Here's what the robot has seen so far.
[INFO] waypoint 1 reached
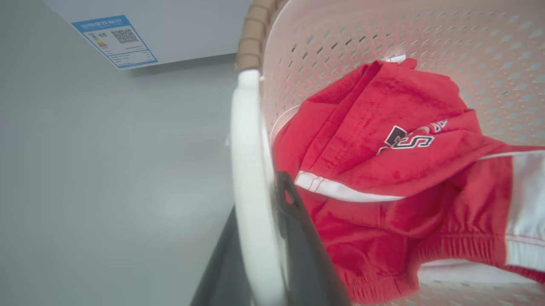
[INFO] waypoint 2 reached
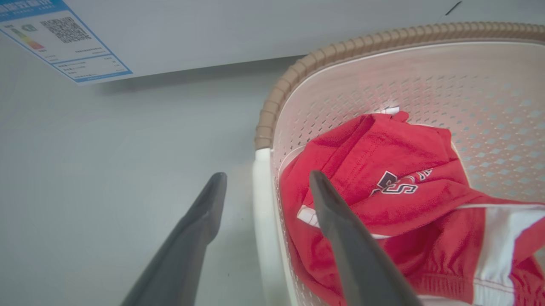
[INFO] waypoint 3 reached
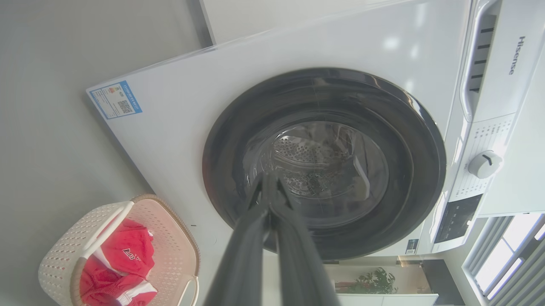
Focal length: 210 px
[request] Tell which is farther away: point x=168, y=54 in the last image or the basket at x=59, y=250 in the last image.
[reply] point x=168, y=54 in the last image
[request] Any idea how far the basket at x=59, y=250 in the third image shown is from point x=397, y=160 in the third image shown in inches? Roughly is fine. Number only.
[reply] 24
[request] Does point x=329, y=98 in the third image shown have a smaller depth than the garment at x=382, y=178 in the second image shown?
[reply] No.
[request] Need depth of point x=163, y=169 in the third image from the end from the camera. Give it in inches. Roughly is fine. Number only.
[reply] 8
